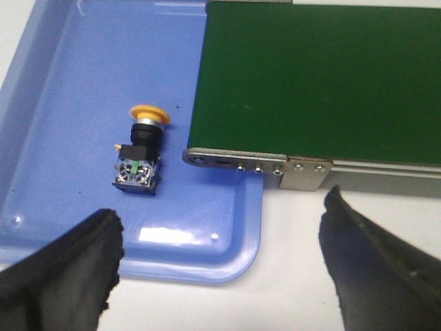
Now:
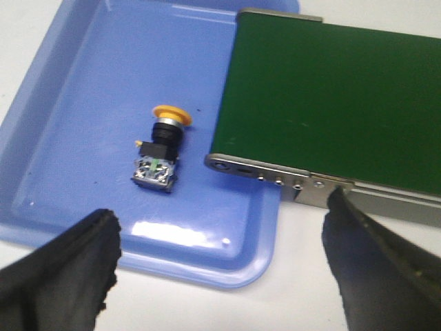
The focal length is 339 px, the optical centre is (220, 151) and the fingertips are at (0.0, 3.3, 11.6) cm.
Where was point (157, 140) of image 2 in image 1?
[136, 142]
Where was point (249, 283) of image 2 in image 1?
[238, 275]
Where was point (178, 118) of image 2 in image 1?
[156, 117]
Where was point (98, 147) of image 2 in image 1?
[79, 156]
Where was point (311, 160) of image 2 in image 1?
[288, 143]
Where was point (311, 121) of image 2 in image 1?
[286, 104]
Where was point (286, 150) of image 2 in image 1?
[262, 137]
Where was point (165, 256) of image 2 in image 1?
[154, 258]
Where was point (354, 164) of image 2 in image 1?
[331, 143]
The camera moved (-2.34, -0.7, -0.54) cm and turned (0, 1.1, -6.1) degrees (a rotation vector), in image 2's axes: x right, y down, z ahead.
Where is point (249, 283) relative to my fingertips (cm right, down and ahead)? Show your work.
In image 1: (238, 275)
Lens distortion: small
With the camera's turn undone = (238, 275) rotated by (0, -1.1, 6.1) degrees = (218, 276)
Disparity in x = 218 - 249 = -31 px
Pixels from centre = 218 - 220 = -2 px
Depth = (focal length * move right - pixels from centre * move ahead) / disparity = (339 * (-2.34) - (-2) * (-0.54)) / (-31) = (-793.26 - 1.08) / (-31) = -794.34 / (-31) = 25.6 cm
Right of the camera ~ 2.1 cm
Down from the camera ~ 9.8 cm
Offset = (right, down, depth) - fingertips = (2.1, 9.8, 25.6) - (0.0, 3.3, 11.6) = (2.1, 6.5, 14.0) cm
Between the fingers? no
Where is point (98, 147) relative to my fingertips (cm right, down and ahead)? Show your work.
In image 1: (79, 156)
Lens distortion: small
With the camera's turn undone = (79, 156) rotated by (0, -1.1, 6.1) degrees = (72, 141)
Disparity in x = 72 - 98 = -26 px
Pixels from centre = 72 - 220 = -148 px
Depth = (focal length * move right - pixels from centre * move ahead) / disparity = (339 * (-2.34) - (-148) * (-0.54)) / (-26) = (-793.26 - 79.92) / (-26) = -873.18 / (-26) = 33.6 cm
Right of the camera = (x - centre x) * depth / focal length = (98 - 220) * 33.6 / 339 = -12.1 cm
Down from the camera = (y - centre y) * depth / focal length = (147 - 151) * 33.6 / 339 = -0.4 cm
Offset = (right, down, depth) - fingertips = (-12.1, -0.4, 33.6) - (0.0, 3.3, 11.6) = (-12.1, -3.7, 22.0) cm
Between the fingers? no
